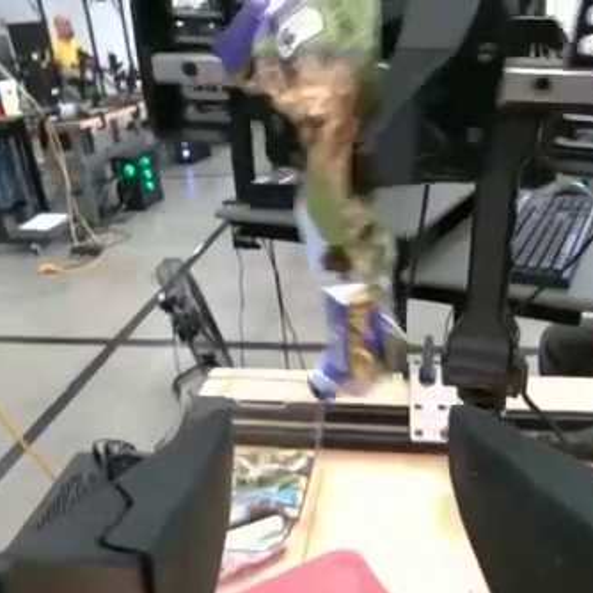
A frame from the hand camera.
tcp to the wrapper near (304, 43) along the approach axis, how far
91 millimeters
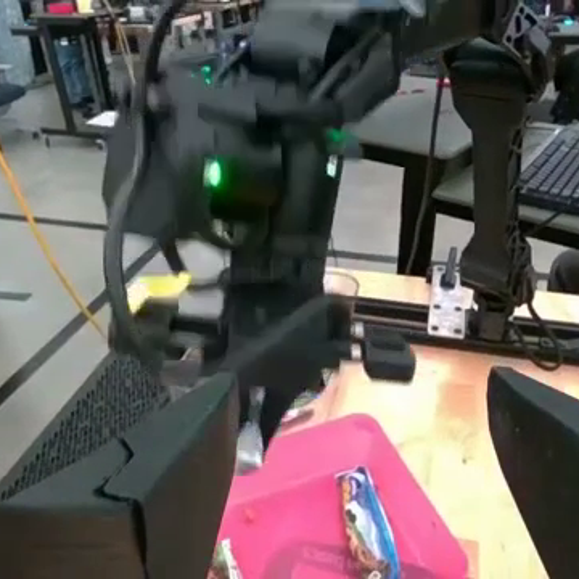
tcp to the wrapper near (365, 523) along the approach axis, how far
272 millimeters
